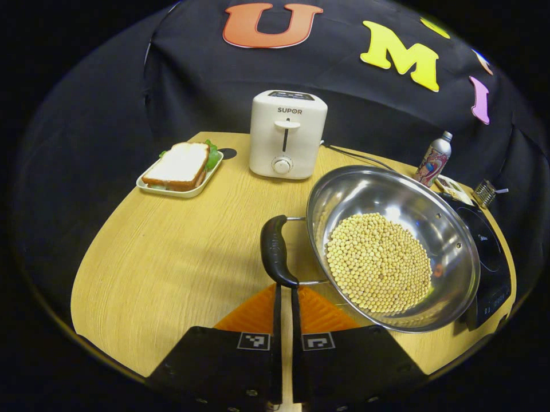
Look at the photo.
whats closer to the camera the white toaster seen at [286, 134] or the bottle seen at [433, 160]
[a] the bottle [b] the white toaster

[b] the white toaster

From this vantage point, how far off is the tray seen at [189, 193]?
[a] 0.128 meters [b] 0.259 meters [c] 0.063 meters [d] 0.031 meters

[b] 0.259 meters

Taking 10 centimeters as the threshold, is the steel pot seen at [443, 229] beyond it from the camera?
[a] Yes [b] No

[a] Yes

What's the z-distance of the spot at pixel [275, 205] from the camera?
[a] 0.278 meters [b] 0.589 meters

[a] 0.278 meters

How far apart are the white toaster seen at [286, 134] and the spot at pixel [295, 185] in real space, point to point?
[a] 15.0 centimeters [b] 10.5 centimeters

[b] 10.5 centimeters

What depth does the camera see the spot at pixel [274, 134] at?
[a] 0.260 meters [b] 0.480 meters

[a] 0.260 meters

